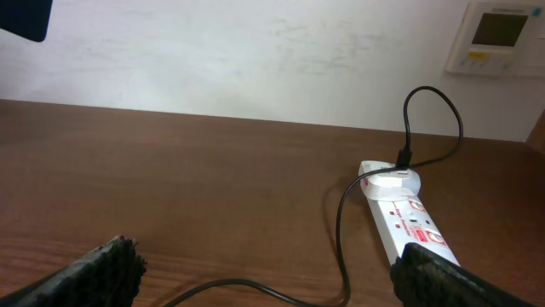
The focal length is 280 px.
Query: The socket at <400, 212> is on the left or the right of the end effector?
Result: It's right for the socket at <400, 212>.
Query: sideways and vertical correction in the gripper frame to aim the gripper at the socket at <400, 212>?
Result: Move 15.9 centimeters to the right and 13.6 centimeters down.
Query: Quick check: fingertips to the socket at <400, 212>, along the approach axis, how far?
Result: 20.8 centimeters from the fingertips.
